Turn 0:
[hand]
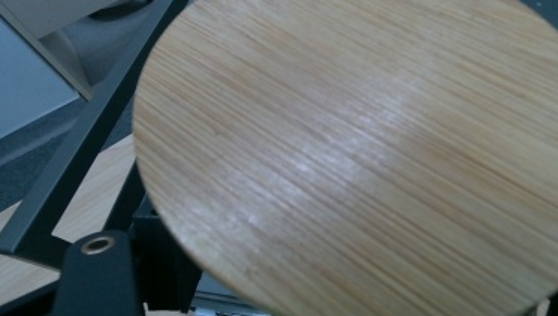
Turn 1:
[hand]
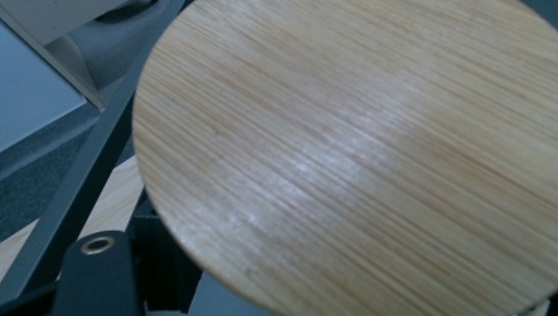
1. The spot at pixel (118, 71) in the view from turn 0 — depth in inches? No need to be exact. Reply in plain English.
7 inches from the camera.
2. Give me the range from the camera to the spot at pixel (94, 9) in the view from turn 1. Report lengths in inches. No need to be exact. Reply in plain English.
Depth: 47 inches.
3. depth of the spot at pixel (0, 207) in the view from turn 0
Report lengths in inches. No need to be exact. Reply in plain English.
Estimated at 46 inches.
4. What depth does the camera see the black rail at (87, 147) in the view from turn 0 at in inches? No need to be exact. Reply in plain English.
Estimated at 6 inches.
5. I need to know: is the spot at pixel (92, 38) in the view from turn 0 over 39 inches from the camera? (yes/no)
Yes.
